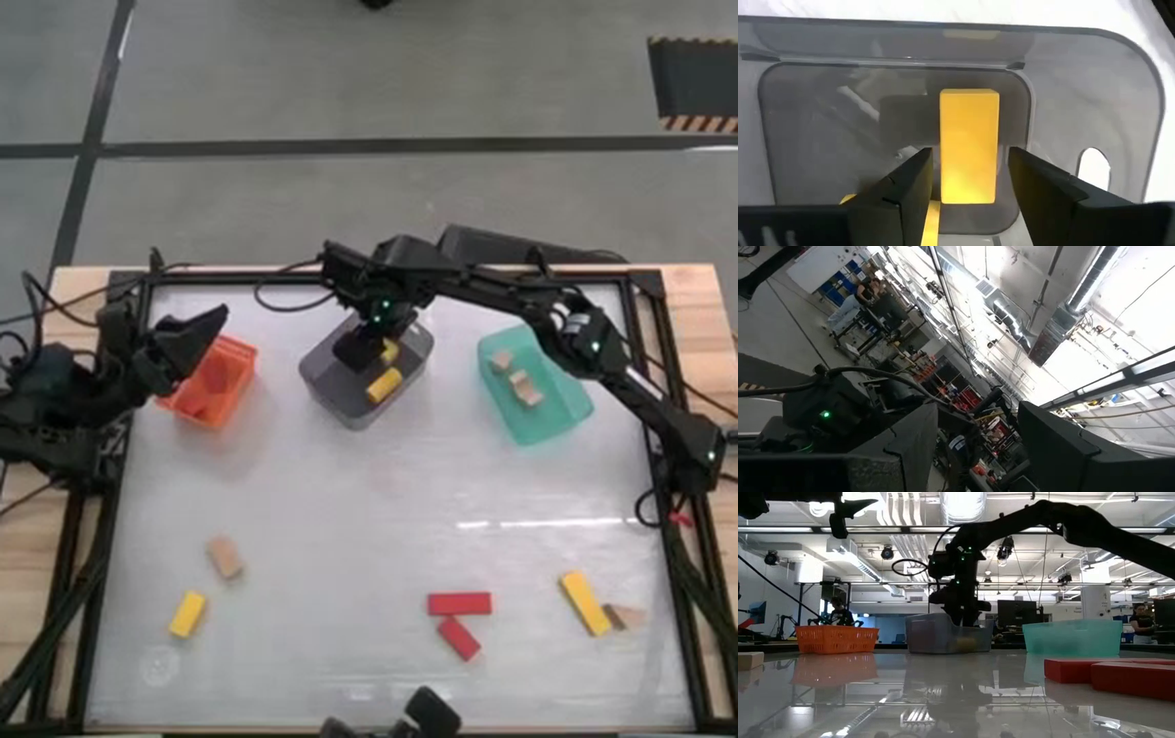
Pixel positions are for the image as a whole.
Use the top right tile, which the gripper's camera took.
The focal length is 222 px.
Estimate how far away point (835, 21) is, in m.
0.13
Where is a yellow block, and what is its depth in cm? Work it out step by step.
Location: (969, 145)
Edge pixels: (940, 146), (997, 146)
Size in the image = 997 − 940 = 57 px
Actual size ≈ 2.9 cm
Distance = focal length × actual size / size in the image = 222 × 2.9 / 57 = 11.3 cm
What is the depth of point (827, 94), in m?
0.14
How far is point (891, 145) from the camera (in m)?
0.15
